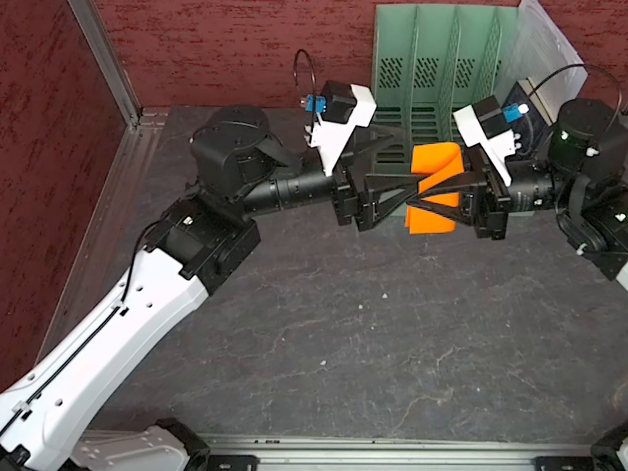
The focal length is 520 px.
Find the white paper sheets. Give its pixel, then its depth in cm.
(545, 58), 98.5 cm
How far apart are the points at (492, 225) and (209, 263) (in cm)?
29.0
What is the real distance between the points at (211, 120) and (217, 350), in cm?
54.3
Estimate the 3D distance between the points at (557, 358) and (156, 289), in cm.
69.5
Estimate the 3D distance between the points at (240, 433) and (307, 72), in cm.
73.2
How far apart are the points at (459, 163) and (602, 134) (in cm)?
14.0
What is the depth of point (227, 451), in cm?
81.1
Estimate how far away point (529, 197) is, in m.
0.563
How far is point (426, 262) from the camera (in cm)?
98.9
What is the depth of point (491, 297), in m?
0.948
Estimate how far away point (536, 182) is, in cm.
56.1
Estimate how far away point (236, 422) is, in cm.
80.9
